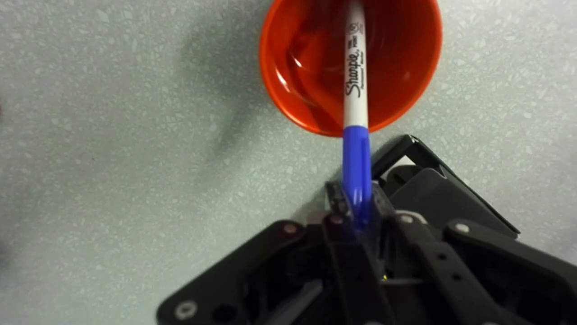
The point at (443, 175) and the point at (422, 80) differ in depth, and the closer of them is the point at (422, 80).
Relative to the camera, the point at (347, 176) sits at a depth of 157 millimeters.
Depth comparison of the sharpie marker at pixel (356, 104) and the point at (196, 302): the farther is the sharpie marker at pixel (356, 104).
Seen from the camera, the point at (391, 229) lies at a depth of 124 millimeters.
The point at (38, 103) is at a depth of 259 millimeters.
